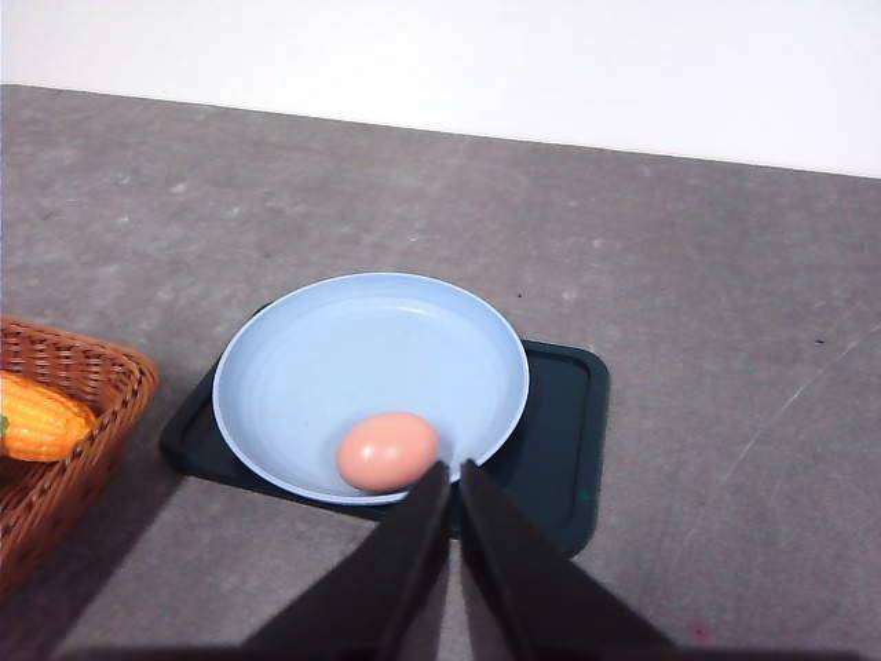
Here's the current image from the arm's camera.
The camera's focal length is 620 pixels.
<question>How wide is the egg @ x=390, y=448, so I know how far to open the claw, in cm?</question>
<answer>about 5.5 centimeters</answer>
